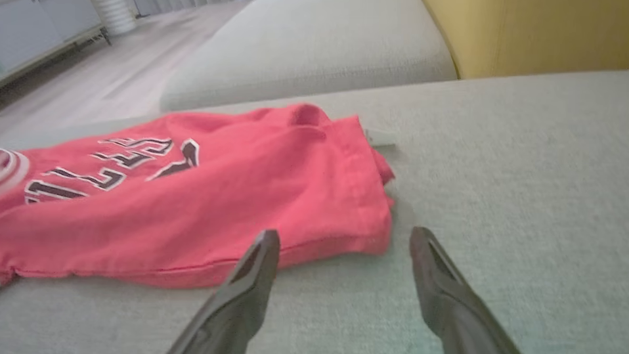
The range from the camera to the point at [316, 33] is 641 millimetres.
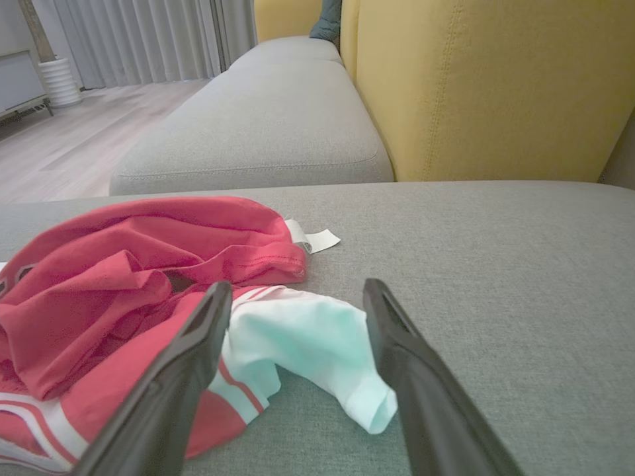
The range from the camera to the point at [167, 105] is 2551 millimetres.
